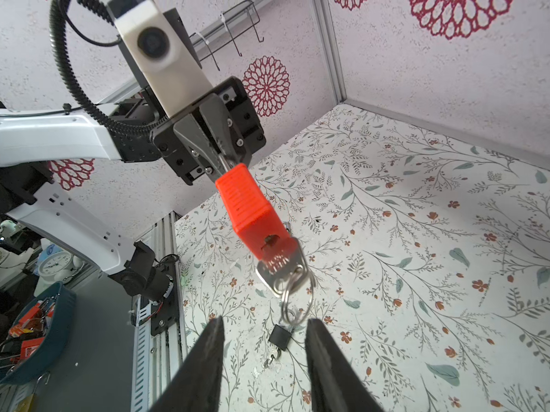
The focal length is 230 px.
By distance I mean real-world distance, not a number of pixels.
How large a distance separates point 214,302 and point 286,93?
2.145 feet

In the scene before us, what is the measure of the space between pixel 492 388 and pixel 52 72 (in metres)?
0.970

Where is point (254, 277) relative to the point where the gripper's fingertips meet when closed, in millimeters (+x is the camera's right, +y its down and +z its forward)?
(-40, 98, 409)

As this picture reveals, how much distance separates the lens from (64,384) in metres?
0.533

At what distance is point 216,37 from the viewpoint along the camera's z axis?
0.610 metres

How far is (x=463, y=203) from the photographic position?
424mm

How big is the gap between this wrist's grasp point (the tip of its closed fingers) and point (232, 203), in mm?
56

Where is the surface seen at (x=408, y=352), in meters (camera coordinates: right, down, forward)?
(0.181, 0.187, 0.327)

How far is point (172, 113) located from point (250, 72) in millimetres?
586

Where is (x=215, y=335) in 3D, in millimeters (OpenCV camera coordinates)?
(-21, 43, 82)

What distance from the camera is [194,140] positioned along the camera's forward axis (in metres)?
0.188

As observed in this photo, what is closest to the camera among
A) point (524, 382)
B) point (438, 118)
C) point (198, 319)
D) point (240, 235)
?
point (240, 235)

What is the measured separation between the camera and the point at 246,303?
1.555ft

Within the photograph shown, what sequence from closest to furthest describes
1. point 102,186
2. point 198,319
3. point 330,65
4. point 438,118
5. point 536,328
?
point 536,328 → point 198,319 → point 438,118 → point 102,186 → point 330,65

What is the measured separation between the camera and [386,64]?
2.057 feet

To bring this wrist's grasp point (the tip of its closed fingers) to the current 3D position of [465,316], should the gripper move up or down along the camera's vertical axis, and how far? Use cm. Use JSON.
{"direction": "down", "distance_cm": 9.2}

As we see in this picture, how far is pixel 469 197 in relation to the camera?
42.7cm

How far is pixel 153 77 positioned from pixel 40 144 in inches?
9.48

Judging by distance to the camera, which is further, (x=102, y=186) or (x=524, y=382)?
(x=102, y=186)

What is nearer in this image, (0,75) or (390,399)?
(390,399)

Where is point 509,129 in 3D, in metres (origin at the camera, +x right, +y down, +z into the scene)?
(0.456, -0.141, 0.466)

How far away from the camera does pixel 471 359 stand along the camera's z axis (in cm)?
30.1

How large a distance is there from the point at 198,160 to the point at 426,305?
1.214ft

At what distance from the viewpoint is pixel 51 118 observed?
0.933 ft

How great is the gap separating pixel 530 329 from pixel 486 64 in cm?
42.0

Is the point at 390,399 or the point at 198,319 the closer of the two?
the point at 390,399

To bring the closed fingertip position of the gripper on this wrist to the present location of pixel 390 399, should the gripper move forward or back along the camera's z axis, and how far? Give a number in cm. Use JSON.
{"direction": "forward", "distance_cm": 21.1}
